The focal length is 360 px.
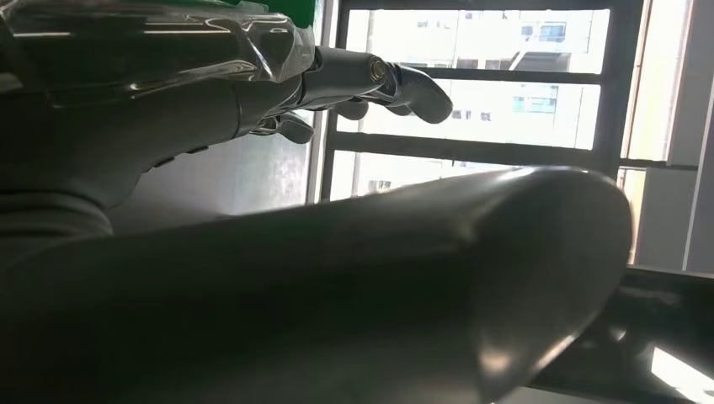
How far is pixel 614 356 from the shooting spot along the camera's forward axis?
345 mm

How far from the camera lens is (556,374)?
0.34 m

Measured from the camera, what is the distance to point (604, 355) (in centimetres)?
34.4

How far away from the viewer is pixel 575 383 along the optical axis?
34.2 cm

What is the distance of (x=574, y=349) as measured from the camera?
1.128 ft
